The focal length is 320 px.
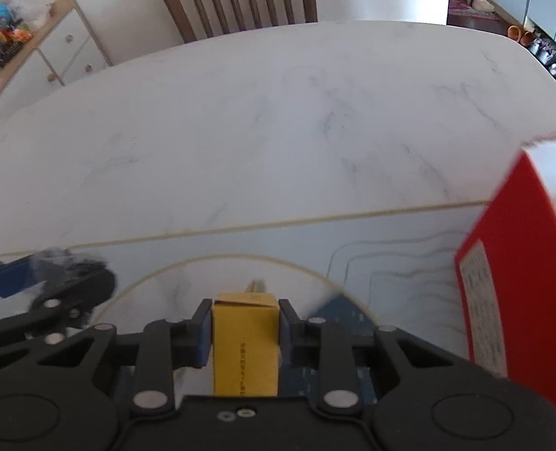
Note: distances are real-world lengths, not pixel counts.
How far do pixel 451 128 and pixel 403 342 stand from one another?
23.6cm

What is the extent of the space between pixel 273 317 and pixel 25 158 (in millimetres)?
422

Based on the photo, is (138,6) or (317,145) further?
(138,6)

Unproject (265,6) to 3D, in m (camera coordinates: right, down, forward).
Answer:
(-0.022, -0.687, 0.847)

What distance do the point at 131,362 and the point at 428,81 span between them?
339mm

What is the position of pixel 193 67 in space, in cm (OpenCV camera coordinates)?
(-9.8, -19.2, 34.9)

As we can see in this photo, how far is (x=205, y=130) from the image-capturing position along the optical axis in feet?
0.94

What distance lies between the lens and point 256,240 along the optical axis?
0.23 metres

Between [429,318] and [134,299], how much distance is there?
203 millimetres

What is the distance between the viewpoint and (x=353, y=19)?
94.9 centimetres

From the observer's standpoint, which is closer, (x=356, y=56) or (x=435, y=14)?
(x=356, y=56)

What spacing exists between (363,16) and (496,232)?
1109 mm

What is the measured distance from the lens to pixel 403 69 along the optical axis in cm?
29.6

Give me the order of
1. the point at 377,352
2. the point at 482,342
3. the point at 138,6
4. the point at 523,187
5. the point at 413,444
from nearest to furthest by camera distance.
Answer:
the point at 413,444 → the point at 377,352 → the point at 523,187 → the point at 482,342 → the point at 138,6

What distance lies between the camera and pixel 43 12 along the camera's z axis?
0.66 m

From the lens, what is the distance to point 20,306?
0.23m

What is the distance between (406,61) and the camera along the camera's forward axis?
0.990ft

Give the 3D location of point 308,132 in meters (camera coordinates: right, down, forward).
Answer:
(0.027, -0.078, 0.267)

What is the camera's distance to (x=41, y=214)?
0.28m

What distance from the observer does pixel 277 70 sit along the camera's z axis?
319 millimetres

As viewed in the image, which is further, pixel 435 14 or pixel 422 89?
pixel 435 14

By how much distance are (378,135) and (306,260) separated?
126 mm

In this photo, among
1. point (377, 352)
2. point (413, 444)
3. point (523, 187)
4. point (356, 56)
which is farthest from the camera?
point (356, 56)
